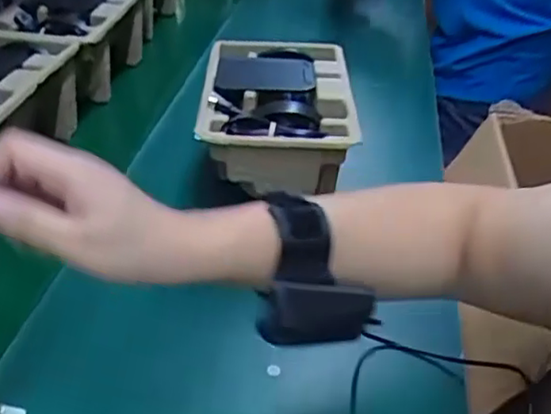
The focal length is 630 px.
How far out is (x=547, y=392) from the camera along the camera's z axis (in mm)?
421

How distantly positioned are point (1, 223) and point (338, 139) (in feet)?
0.991

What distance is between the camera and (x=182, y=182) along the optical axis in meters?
0.802

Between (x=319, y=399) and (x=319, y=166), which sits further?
(x=319, y=166)

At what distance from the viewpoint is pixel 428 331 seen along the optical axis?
487mm

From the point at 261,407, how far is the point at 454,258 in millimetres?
202

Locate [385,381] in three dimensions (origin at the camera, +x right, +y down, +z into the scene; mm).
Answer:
(86, 137, 496)

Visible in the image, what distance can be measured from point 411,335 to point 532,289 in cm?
13.2

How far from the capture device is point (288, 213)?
1.205 feet

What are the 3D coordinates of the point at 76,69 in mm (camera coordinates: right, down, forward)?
(-239, -165, 758)

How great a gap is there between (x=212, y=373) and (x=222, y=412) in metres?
0.030

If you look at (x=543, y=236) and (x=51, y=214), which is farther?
(x=543, y=236)

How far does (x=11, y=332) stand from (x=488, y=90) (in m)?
0.863

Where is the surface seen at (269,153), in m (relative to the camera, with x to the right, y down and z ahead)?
(-0.005, -0.047, 0.555)

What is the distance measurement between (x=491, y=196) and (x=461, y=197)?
1.8cm

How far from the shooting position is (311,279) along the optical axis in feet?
1.191

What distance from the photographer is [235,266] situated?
1.147 feet

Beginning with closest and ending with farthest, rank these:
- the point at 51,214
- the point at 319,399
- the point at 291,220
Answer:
the point at 51,214
the point at 291,220
the point at 319,399

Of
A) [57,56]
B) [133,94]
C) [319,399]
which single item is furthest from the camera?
[133,94]

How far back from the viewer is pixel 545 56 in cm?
107.8

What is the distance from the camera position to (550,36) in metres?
1.058

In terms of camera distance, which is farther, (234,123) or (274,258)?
(234,123)

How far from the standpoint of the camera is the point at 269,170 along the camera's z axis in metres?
0.576
